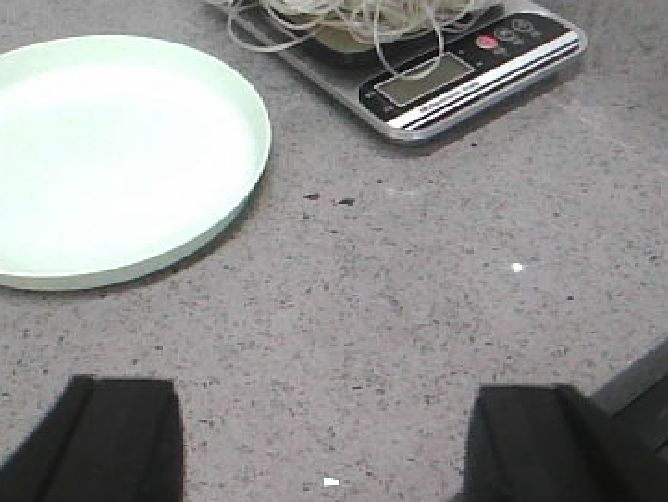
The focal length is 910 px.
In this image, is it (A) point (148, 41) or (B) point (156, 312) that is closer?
(B) point (156, 312)

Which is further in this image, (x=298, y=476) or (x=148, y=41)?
(x=148, y=41)

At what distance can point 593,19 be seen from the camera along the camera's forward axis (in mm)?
563

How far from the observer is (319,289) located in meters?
0.401

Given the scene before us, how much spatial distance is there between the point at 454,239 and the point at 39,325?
0.616 feet

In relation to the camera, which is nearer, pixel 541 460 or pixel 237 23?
pixel 541 460

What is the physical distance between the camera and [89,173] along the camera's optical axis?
17.65 inches

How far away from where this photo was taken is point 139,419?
0.102 metres

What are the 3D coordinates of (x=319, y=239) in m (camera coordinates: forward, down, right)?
(0.422, -0.005, -0.007)

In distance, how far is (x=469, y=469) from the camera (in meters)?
0.112

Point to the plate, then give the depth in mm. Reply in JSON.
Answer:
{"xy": [73, 160], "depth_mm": 455}

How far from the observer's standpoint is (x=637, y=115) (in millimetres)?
492

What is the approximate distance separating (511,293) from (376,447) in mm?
100

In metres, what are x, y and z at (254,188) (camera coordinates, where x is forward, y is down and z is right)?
(0.446, -0.031, -0.039)

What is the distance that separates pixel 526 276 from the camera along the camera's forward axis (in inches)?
16.04

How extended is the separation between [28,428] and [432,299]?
173 mm

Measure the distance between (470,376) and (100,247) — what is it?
0.175 metres

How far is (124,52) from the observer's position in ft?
1.643
